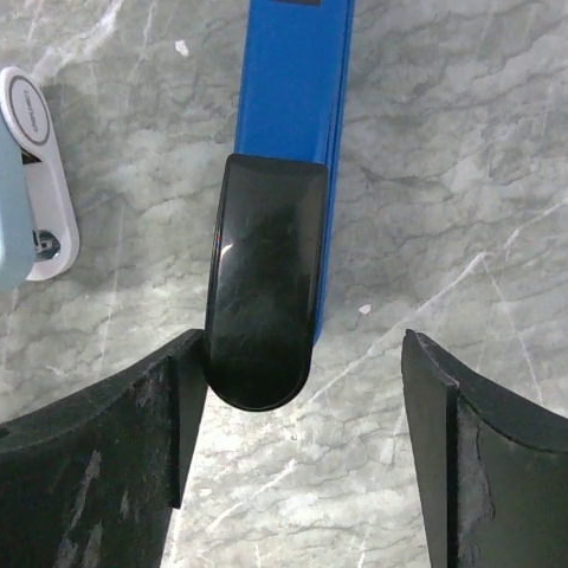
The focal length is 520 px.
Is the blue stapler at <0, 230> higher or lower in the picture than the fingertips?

higher

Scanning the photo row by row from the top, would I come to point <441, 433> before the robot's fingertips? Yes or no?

no

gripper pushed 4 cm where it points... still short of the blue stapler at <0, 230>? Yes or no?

no

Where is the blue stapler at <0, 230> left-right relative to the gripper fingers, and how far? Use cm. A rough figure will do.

8 cm to the left

